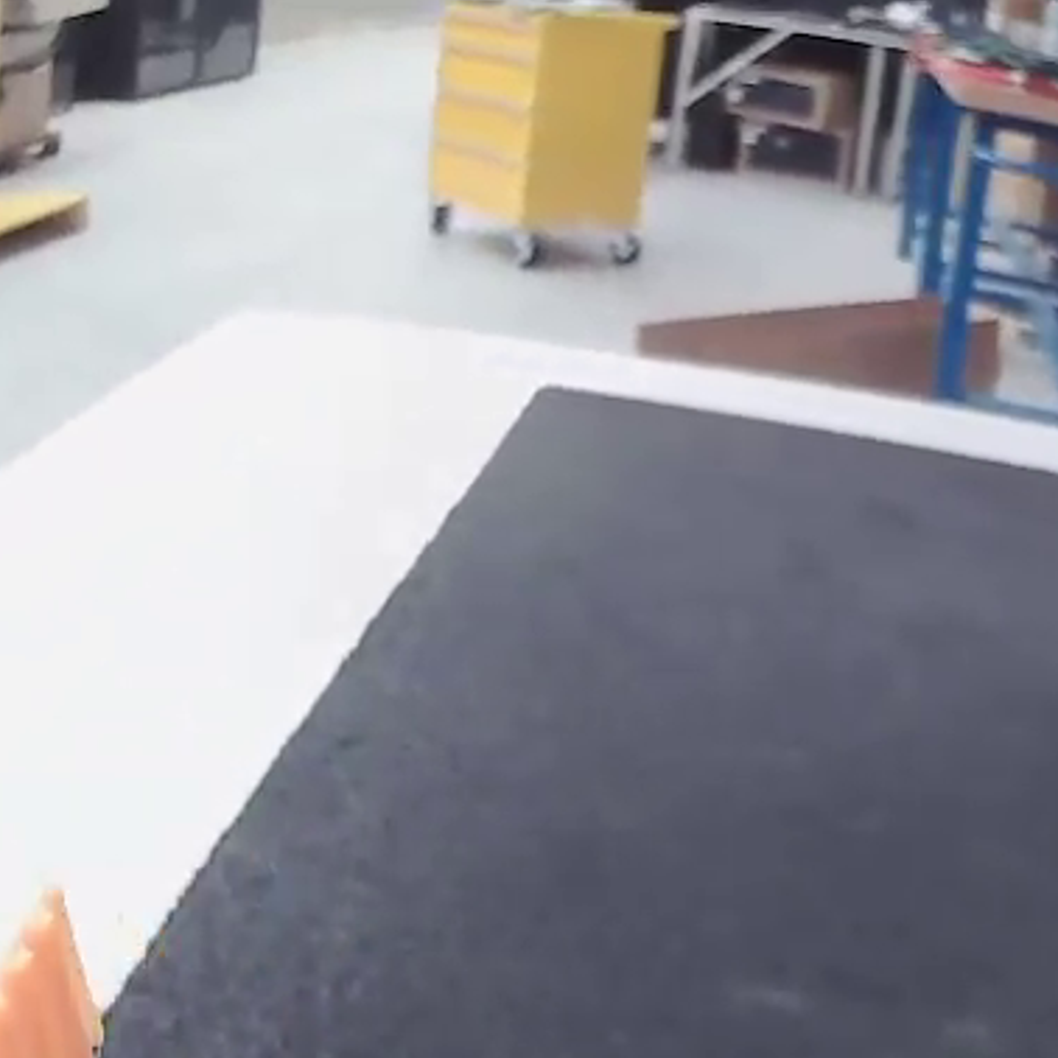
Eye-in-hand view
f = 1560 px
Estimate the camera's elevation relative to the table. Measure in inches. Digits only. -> 11.6
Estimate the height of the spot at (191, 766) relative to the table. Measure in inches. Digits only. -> 0.0
